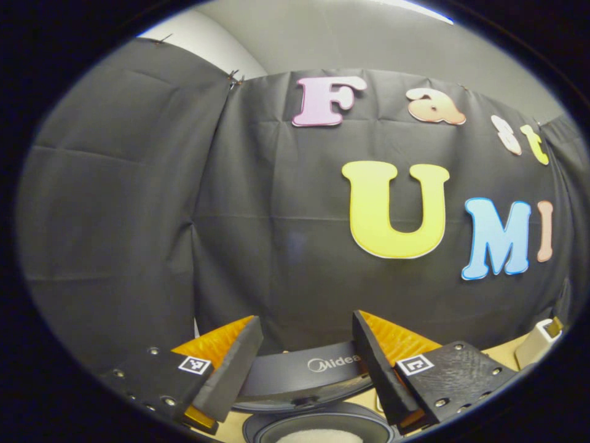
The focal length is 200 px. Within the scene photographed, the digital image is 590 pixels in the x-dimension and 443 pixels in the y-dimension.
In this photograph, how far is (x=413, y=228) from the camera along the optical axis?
1.638 feet

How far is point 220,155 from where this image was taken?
2.251ft

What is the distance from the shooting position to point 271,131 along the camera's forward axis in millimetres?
672

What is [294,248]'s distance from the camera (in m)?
0.582

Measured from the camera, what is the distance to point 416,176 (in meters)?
0.506

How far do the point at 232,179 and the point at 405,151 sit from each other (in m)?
0.605

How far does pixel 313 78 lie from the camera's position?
2.211 feet

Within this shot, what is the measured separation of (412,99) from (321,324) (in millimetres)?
1027

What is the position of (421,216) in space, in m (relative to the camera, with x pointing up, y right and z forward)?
(0.019, 0.375, 0.496)

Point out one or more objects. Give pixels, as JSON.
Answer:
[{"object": "chopstick holder", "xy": [536, 343]}, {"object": "raised lid", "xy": [302, 372]}, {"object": "pot", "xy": [317, 431]}]

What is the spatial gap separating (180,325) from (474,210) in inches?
43.92

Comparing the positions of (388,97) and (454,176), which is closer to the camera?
(454,176)

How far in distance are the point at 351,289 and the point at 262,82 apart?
1100 mm

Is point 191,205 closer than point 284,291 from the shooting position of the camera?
No

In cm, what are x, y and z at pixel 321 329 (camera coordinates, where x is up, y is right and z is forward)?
(-39.7, 8.1, 54.5)

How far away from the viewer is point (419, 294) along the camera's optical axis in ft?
1.563

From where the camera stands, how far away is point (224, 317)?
61.7 centimetres

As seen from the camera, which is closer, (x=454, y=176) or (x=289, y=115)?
(x=454, y=176)
